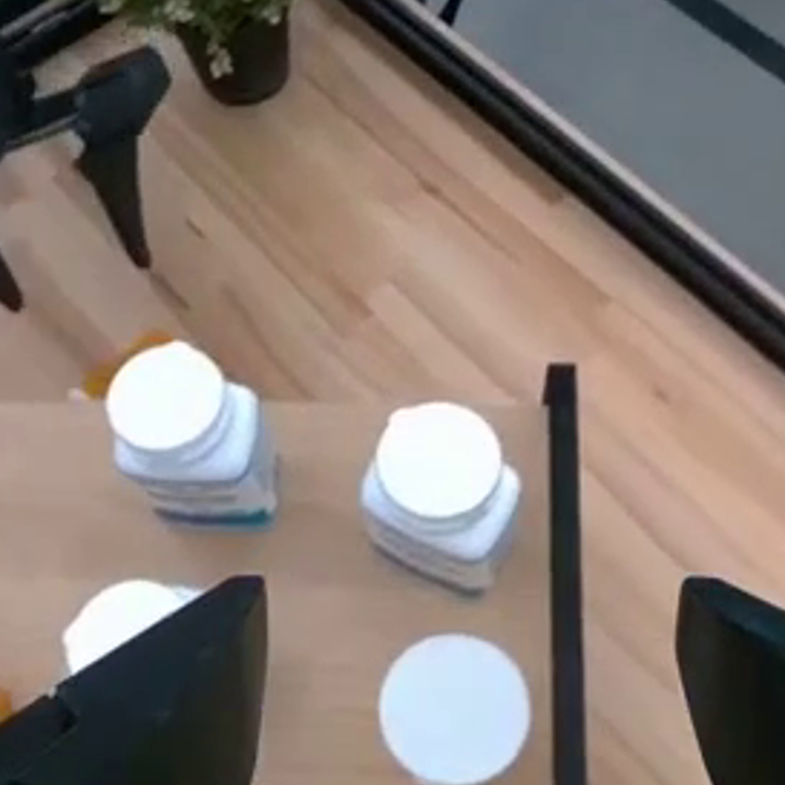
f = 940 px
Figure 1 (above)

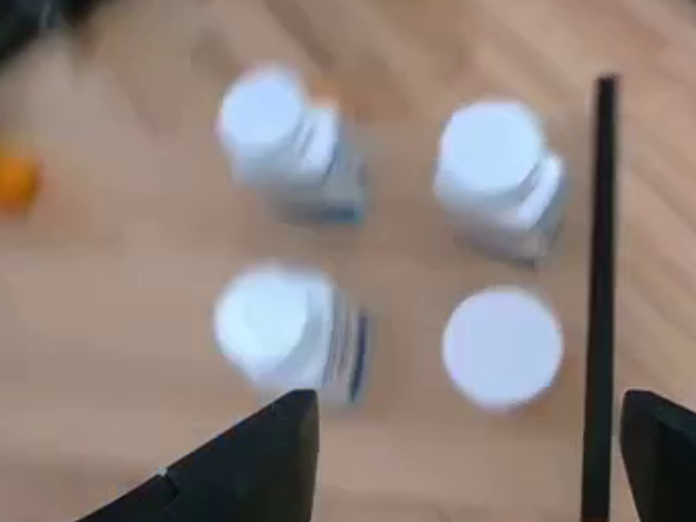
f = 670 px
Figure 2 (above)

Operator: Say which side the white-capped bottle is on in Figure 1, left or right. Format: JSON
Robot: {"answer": "left"}
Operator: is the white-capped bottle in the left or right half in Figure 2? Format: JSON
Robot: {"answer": "right"}
